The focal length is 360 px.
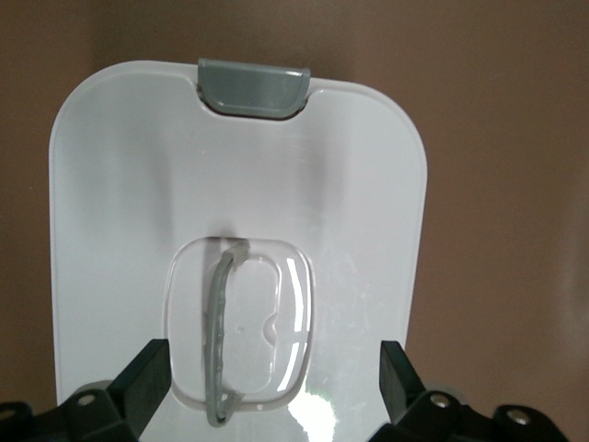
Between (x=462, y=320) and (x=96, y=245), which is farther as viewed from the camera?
(x=462, y=320)

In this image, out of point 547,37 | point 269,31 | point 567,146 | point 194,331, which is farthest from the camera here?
point 567,146

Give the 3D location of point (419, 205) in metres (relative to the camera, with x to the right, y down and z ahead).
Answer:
(0.081, -0.013, 0.236)

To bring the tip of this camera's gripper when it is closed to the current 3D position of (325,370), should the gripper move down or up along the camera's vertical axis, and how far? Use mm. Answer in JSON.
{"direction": "down", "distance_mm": 40}

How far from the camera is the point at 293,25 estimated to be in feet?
1.130

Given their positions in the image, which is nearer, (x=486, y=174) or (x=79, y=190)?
(x=79, y=190)

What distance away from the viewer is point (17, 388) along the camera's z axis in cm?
37.3

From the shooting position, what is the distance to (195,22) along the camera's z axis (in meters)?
0.334

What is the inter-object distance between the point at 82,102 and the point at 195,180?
0.075 m

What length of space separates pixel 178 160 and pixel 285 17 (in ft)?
0.710

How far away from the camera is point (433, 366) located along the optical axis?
0.432 m

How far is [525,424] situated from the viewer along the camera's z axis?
91 millimetres

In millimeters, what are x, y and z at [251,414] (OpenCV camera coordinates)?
(-32, 134, 250)

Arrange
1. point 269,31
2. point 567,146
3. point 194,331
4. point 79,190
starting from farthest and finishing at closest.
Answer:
point 567,146 > point 269,31 > point 194,331 > point 79,190

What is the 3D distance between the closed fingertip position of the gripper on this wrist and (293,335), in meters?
0.081

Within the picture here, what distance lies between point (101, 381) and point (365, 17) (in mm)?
384

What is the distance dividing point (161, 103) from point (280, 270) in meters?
0.123

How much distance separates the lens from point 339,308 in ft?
0.798

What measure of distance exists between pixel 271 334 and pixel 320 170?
11.5 cm

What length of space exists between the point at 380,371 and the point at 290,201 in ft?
0.377

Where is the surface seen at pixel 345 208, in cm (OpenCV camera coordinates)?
(3.1, -1.1, 23.0)

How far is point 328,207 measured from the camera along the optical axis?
22.9cm

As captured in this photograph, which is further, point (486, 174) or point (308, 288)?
point (486, 174)

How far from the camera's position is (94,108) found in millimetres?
200

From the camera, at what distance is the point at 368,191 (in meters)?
0.229

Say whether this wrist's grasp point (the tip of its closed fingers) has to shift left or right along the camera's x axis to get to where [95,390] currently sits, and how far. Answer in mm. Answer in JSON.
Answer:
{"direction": "left", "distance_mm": 53}

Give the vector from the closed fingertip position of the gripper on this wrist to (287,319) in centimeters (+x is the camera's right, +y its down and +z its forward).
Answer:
(0.4, 0.2, 7.7)
